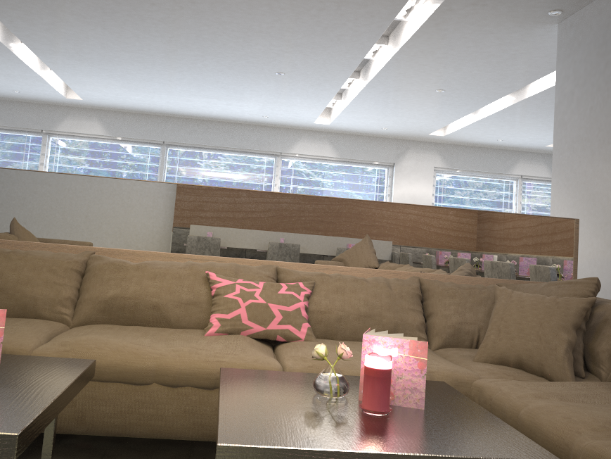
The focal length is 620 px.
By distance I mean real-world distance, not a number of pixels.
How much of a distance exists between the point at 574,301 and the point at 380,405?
120cm

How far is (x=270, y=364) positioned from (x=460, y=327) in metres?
0.95

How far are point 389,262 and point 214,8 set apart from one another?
270 cm

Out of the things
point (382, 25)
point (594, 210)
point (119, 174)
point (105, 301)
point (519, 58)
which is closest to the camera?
point (105, 301)

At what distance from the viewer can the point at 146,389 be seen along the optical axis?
78.9 inches

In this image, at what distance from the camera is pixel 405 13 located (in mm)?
4919

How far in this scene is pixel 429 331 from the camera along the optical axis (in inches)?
105

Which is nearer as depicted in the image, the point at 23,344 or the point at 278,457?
the point at 278,457

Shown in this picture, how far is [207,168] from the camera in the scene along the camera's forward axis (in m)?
9.32

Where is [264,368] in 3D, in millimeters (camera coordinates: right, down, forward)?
(-135, 446, 2048)

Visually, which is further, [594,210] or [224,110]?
[224,110]

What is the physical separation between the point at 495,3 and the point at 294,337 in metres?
2.91

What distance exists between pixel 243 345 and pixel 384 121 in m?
6.53

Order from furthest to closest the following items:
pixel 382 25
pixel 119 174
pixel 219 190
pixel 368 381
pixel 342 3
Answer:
pixel 119 174 > pixel 382 25 > pixel 342 3 > pixel 219 190 > pixel 368 381

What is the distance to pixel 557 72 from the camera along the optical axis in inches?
174

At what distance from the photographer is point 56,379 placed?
4.90 ft

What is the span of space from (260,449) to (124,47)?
5385mm

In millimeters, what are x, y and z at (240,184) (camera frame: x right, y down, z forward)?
(-1004, -686, 9492)

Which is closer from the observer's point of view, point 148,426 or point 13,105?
point 148,426

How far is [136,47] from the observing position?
5.79 m

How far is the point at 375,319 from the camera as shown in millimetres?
2598

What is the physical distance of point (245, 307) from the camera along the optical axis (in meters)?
2.45

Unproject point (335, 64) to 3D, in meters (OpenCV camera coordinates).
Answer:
(0.29, -1.58, 5.87)
